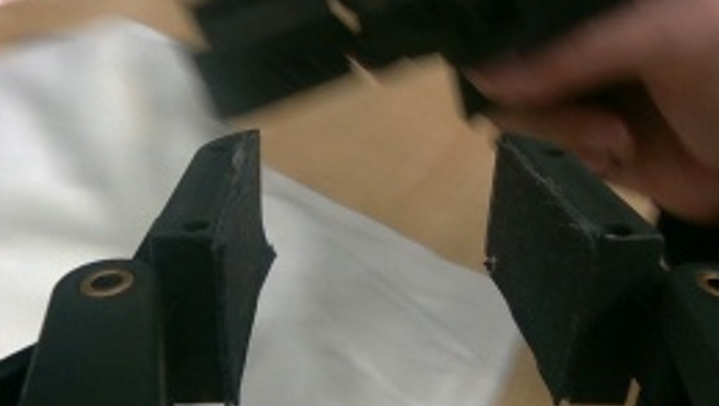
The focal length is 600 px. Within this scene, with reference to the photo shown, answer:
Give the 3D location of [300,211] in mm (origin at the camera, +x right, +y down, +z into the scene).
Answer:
(-33, 4, 328)

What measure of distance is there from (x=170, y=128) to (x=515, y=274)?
306 mm

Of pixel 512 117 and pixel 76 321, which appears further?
pixel 512 117

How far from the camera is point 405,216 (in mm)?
339

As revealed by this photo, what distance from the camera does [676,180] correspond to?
0.667 feet

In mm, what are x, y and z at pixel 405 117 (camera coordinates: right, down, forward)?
(30, -59, 411)

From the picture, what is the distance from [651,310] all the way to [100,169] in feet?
1.014

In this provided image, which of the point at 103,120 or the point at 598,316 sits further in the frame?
the point at 103,120

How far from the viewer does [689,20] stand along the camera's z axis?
0.159m

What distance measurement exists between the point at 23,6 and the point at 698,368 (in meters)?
0.509

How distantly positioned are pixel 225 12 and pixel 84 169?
0.612 feet

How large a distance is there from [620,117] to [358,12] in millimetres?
103

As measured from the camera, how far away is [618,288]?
0.252 ft

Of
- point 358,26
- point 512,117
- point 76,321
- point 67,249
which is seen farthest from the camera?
point 67,249

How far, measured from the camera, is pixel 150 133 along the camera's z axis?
357 millimetres

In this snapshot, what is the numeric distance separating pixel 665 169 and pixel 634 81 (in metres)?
0.033

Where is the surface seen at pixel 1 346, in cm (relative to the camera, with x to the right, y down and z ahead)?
(-14.6, 5.9, 23.9)

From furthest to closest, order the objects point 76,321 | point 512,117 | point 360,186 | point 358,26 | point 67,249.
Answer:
point 360,186, point 67,249, point 512,117, point 358,26, point 76,321

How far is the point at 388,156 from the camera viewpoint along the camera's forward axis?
1.239 ft

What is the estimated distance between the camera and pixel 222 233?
7.6 cm

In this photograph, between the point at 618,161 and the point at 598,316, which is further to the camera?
the point at 618,161

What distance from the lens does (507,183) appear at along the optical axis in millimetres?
100

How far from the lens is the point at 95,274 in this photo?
69 mm
